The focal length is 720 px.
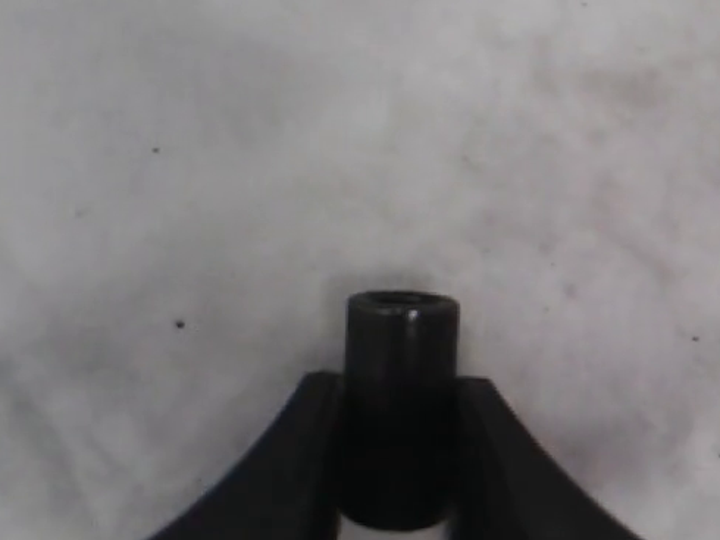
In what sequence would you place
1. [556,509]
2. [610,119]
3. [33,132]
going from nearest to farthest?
[556,509], [33,132], [610,119]

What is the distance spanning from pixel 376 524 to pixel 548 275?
0.053 meters

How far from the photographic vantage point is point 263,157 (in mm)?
115

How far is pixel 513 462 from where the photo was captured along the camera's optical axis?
8.9 cm

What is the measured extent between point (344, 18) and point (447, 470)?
74 millimetres

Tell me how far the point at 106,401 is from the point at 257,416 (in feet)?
0.075

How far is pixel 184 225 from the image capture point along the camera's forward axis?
0.113 meters

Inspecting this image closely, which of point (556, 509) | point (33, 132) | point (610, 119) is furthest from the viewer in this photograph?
point (610, 119)

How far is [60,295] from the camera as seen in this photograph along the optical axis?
10.9 centimetres

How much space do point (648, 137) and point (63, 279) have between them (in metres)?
0.104

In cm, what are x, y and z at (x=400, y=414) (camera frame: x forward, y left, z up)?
(11.2, -0.6, -2.2)

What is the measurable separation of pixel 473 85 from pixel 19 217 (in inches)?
2.92

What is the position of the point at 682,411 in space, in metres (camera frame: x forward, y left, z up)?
(0.142, -0.063, -0.028)

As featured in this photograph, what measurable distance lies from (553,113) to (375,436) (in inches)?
2.54

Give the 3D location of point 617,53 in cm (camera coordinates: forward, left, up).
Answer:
(13.1, -4.7, 4.0)

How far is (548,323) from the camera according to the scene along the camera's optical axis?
0.132m

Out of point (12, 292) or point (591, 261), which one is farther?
point (591, 261)

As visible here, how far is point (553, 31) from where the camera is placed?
0.127 m

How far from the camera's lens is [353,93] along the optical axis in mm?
118

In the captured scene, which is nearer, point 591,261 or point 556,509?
point 556,509

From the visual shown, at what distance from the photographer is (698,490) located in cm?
14.5

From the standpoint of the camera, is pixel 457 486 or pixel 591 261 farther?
pixel 591 261

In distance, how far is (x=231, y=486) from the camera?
84 mm
